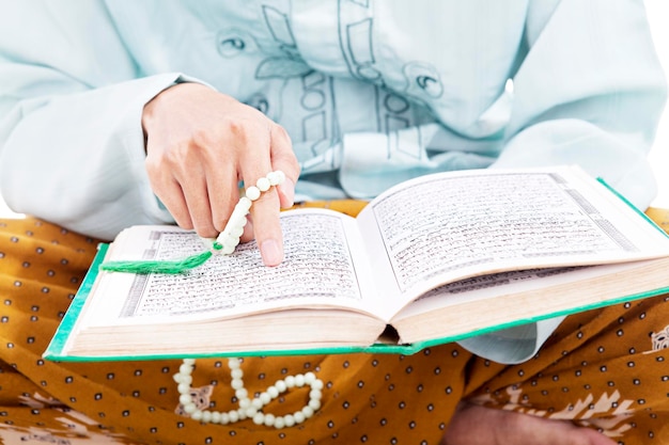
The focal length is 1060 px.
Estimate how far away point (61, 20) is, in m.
0.784
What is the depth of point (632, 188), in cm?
75.1
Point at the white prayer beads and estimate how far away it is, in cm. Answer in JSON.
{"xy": [248, 402], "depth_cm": 71.1}
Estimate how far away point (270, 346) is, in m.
0.565
